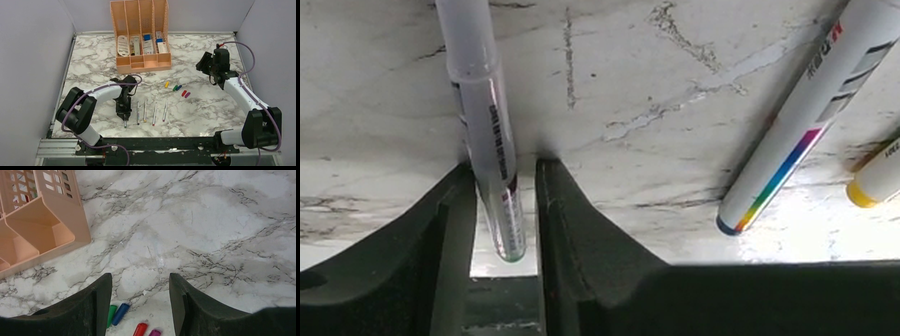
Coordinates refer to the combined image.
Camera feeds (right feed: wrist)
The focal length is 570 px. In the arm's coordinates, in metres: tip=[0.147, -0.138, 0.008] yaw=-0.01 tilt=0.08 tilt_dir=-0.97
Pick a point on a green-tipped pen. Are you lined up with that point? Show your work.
Green-tipped pen: pixel (475, 65)
Where the gripper would land: (504, 170)
Error right in the picture: about -0.004 m
Error up in the picture: about 0.053 m
Picture right, in the arm's axes = (cos(yaw), sin(yaw)) = (cos(-0.01), sin(-0.01)) = (1.000, -0.010)
Picture up, in the arm's axes = (-sin(yaw), cos(yaw)) = (0.010, 1.000)
Move = error right * picture right + error up * picture up = -0.004 * (1.000, -0.010) + 0.053 * (0.010, 1.000) = (-0.003, 0.053) m
Goal = tip + move = (0.147, -0.138) + (-0.003, 0.053) = (0.144, -0.085) m
Distance to move = sqrt((-0.003)^2 + 0.053^2) = 0.053 m
Lined up (within 0.02 m)? 0.053 >= 0.02, so no
